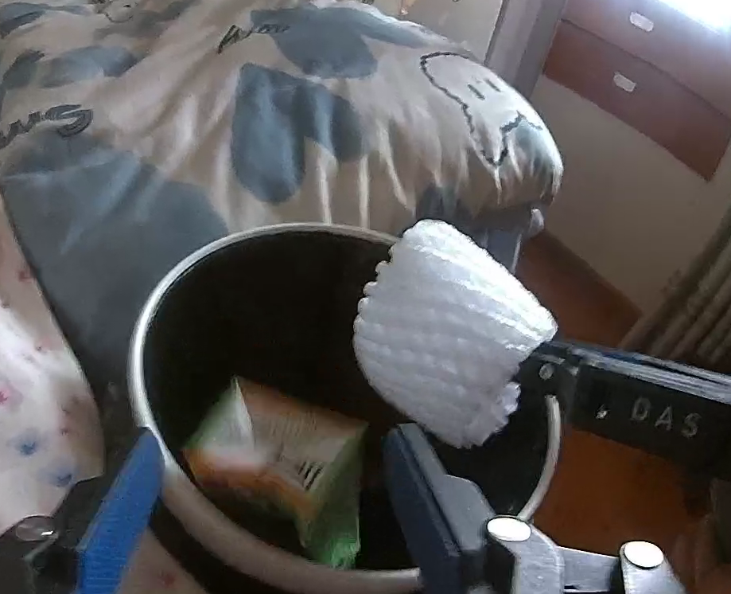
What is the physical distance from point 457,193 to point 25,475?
375mm

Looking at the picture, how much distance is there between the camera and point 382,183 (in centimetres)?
36.2

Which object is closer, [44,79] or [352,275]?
[352,275]

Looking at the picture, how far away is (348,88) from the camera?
38.7 centimetres

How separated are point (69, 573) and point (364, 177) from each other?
327 mm

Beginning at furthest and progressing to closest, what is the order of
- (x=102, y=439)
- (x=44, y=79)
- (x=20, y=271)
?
1. (x=44, y=79)
2. (x=20, y=271)
3. (x=102, y=439)

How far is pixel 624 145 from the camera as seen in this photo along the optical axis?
126.5 centimetres

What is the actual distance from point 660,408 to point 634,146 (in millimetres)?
1419

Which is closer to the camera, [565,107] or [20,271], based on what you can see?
[20,271]

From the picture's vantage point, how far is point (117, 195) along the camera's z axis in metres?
0.272

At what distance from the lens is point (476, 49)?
2.473 ft

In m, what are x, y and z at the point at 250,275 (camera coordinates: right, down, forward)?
(-0.063, -0.012, 0.264)

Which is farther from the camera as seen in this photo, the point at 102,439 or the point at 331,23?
the point at 331,23

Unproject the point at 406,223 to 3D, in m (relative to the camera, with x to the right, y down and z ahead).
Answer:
(0.033, -0.057, 0.380)

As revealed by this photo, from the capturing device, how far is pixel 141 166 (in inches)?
11.33

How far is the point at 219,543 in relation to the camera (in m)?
0.144

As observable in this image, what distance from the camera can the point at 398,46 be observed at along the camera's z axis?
1.577 ft

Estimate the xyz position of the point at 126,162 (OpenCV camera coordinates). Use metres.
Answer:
(-0.153, -0.090, 0.286)

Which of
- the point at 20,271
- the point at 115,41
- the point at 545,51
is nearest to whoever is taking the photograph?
the point at 20,271

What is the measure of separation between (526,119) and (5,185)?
19.86 inches

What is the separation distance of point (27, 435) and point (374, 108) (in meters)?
0.337

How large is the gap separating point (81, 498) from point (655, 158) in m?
1.509

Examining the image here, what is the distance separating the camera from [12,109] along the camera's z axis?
322 mm
